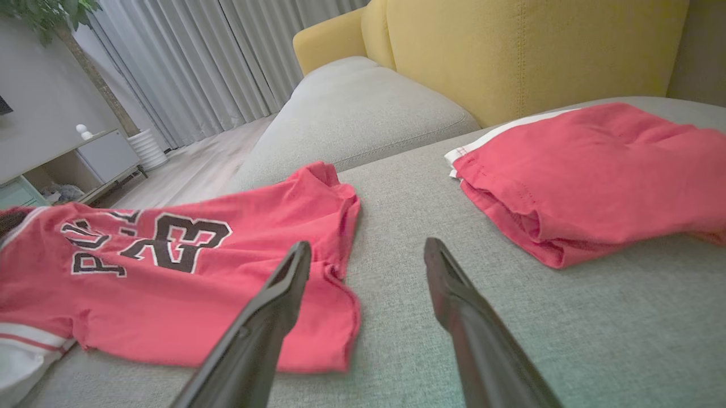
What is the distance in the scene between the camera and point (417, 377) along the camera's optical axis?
0.449 feet

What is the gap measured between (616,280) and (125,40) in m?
4.375

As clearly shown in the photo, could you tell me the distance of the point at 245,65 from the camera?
3158 mm

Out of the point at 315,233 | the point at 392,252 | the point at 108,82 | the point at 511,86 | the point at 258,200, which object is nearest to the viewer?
the point at 392,252

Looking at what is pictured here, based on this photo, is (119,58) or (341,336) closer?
(341,336)

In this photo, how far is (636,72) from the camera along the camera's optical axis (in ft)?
1.423

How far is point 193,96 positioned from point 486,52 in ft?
12.405

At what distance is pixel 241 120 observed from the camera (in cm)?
348.2

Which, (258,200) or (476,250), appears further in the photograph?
(258,200)

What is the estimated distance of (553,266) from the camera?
6.27 inches

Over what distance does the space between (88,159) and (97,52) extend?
1672 millimetres

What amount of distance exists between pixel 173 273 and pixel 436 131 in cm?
47.7

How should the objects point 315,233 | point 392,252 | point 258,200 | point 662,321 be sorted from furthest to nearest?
point 258,200
point 315,233
point 392,252
point 662,321

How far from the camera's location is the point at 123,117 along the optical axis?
8.795 ft

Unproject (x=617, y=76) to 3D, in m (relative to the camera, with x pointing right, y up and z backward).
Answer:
(0.413, 0.246, -0.435)

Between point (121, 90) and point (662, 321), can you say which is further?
point (121, 90)

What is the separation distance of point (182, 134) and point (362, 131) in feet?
12.529

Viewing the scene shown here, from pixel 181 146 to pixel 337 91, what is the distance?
11.343ft

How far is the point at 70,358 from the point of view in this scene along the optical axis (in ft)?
0.723

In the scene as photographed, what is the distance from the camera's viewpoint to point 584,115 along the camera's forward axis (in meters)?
0.222

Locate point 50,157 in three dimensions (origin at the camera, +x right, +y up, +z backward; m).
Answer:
(-2.178, 0.482, -1.833)

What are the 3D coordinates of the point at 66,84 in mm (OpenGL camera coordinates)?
(-2694, 1299, -2379)

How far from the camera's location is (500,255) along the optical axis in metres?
0.178
